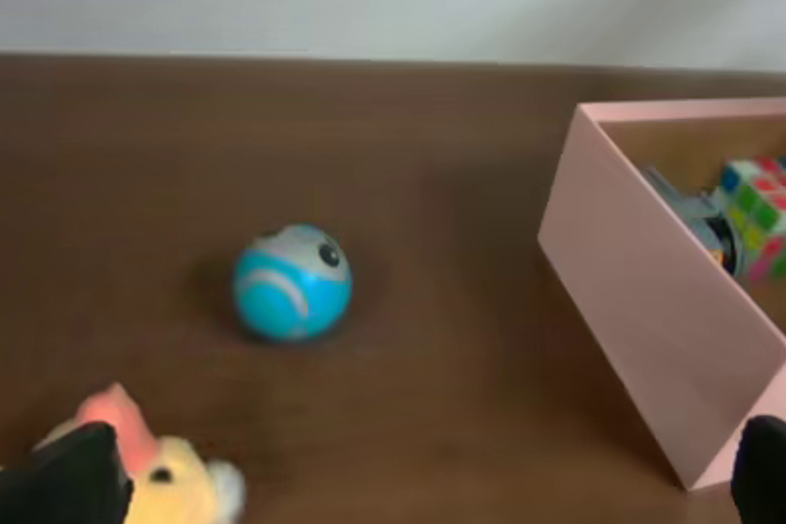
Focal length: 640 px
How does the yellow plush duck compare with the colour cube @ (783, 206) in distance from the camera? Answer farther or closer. closer
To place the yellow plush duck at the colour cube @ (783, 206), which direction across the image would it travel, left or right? right
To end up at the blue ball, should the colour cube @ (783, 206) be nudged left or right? left
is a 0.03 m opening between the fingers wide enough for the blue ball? No.
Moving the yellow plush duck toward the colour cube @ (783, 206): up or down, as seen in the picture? up
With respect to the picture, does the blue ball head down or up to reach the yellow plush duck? down
